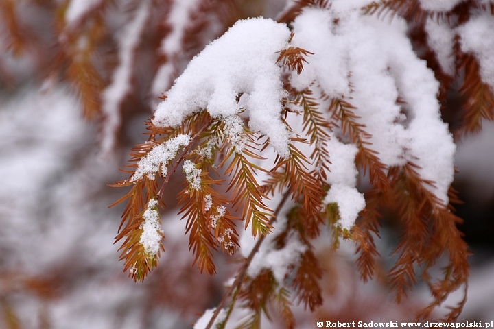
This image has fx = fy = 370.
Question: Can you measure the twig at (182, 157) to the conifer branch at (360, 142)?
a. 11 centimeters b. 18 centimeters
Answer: a

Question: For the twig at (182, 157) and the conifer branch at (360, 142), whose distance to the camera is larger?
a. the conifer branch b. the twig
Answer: a

